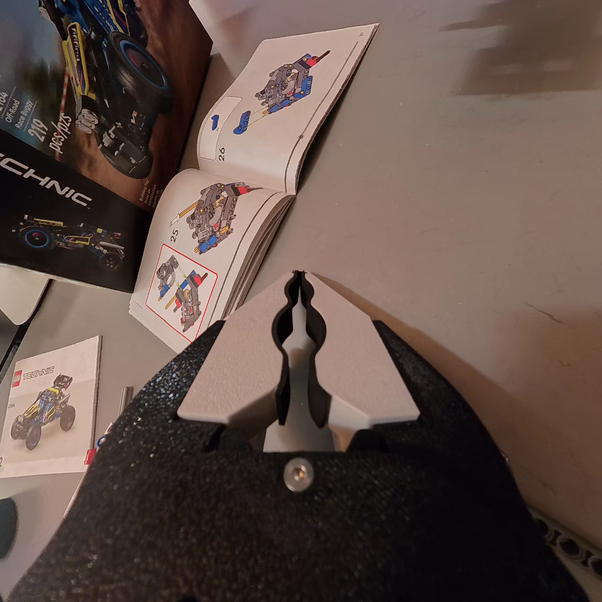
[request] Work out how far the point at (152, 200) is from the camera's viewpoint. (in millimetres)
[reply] 212 mm.
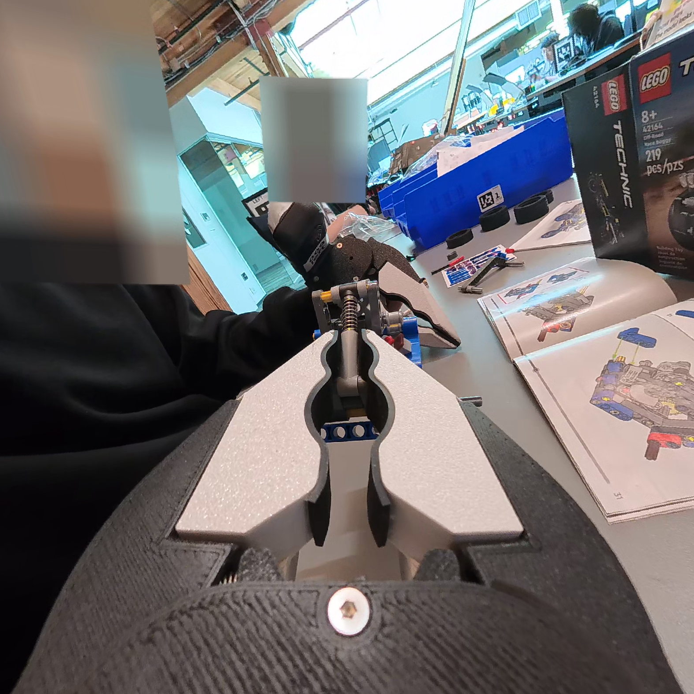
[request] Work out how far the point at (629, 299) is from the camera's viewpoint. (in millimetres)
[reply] 237 mm.
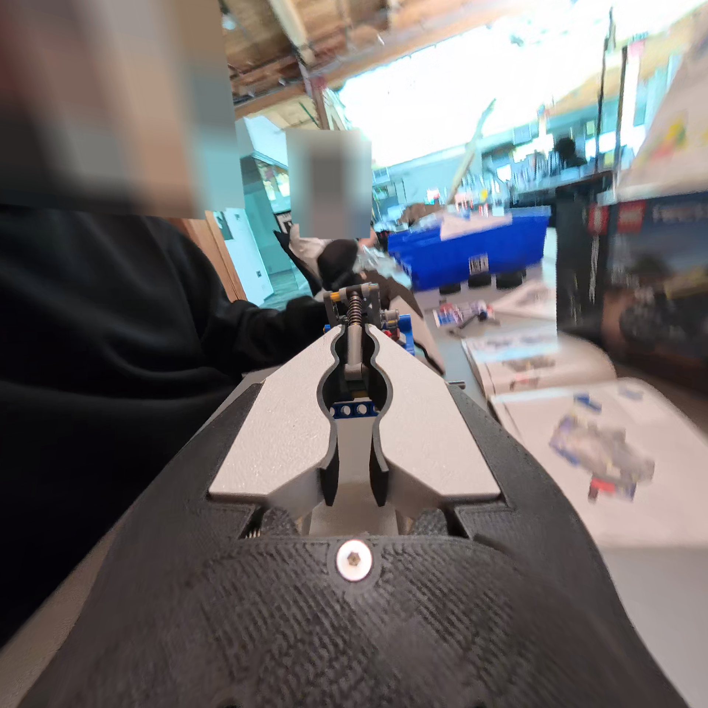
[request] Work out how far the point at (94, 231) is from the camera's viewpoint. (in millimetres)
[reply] 305 mm.
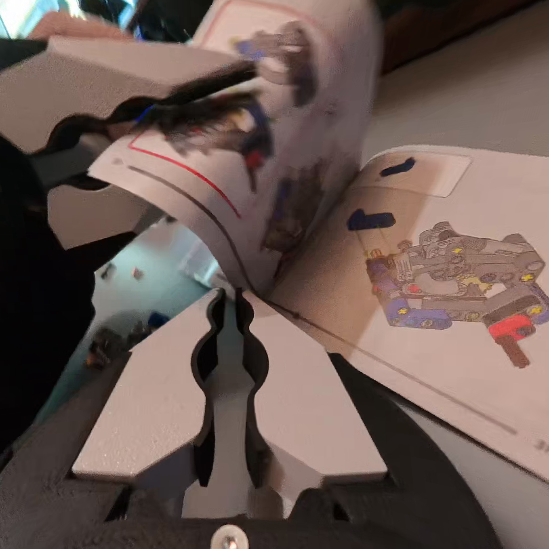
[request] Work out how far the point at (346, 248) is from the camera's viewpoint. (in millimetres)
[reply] 185 mm.
